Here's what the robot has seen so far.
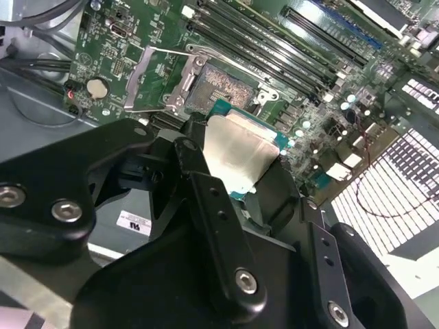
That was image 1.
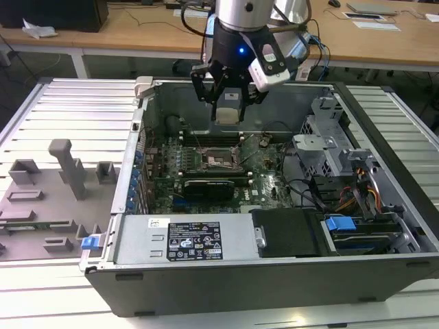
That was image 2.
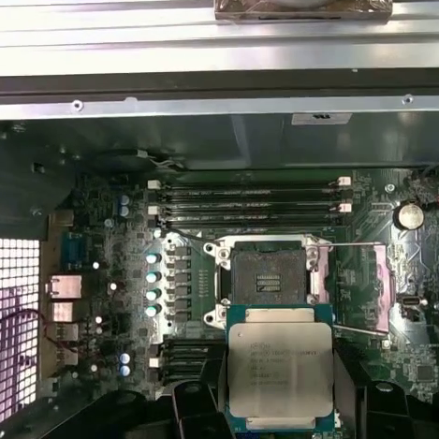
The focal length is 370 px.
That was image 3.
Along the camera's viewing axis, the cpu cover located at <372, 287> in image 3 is 29 centimeters out.
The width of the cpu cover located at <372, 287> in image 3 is 5 centimeters.
